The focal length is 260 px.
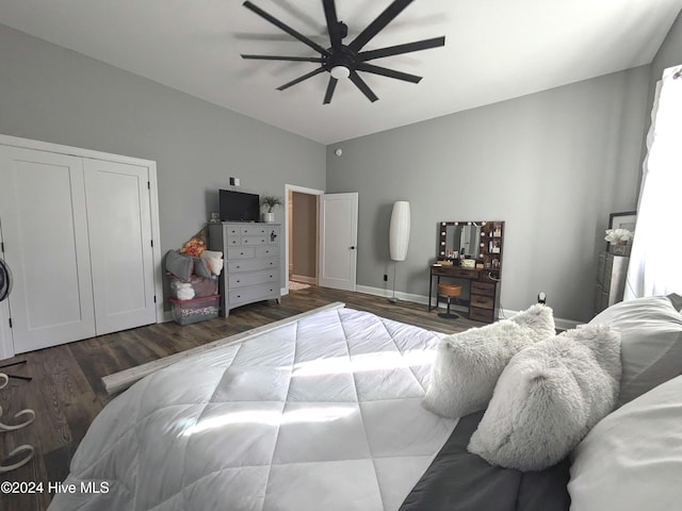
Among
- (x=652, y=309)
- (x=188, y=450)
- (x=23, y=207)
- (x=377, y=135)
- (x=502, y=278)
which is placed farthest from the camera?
(x=377, y=135)

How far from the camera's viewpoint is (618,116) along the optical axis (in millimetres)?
2861

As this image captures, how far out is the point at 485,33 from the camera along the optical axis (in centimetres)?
227

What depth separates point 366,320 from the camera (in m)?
1.70

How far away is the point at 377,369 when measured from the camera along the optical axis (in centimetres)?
113

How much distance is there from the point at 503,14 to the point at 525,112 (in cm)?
169

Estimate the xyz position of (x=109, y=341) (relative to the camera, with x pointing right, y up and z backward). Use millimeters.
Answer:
(-2465, -912, -2785)

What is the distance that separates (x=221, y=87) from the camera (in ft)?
10.6

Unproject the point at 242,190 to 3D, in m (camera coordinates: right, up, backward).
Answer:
(-1.54, 1.03, -4.10)

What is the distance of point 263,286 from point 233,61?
2.81 m

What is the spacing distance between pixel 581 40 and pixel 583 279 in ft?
8.16

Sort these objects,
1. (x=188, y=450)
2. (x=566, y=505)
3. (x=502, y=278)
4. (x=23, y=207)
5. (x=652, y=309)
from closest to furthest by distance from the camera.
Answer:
(x=566, y=505) < (x=188, y=450) < (x=652, y=309) < (x=23, y=207) < (x=502, y=278)

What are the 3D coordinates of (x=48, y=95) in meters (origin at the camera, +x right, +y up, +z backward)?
(-2.79, 1.53, -2.50)

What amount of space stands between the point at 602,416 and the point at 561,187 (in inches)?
138

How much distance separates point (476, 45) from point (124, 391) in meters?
3.60

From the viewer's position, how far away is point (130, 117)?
299 cm

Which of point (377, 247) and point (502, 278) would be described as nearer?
point (502, 278)

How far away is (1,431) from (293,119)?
169 inches

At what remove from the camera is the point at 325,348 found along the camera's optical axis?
51.6 inches

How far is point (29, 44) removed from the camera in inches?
93.6

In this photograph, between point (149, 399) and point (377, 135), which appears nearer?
point (149, 399)

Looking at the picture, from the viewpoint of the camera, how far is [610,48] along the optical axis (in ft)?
8.10

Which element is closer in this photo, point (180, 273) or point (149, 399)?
point (149, 399)
